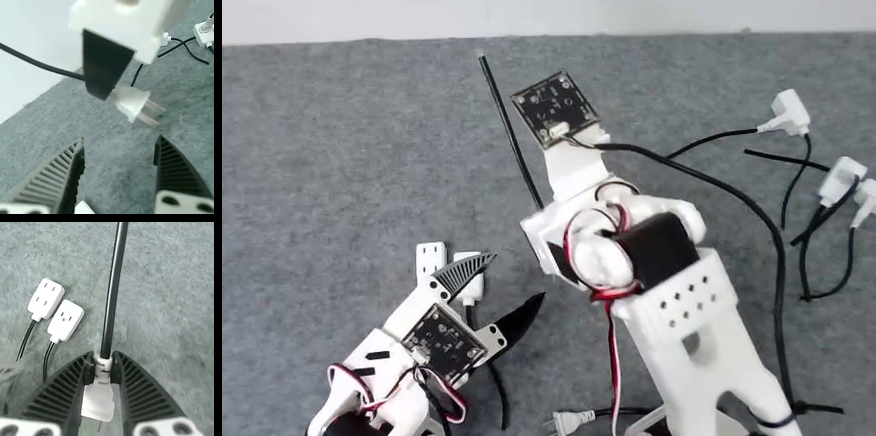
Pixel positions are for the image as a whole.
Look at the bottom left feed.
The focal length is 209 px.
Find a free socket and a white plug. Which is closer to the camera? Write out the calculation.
Free socket: pixel (66, 321), depth ~ 27.4 cm
White plug: pixel (97, 399), depth ~ 12.6 cm
Compare the depths: 12.6 < 27.4
Answer: white plug
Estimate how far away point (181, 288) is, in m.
0.29
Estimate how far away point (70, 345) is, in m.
0.29
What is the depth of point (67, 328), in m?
0.27
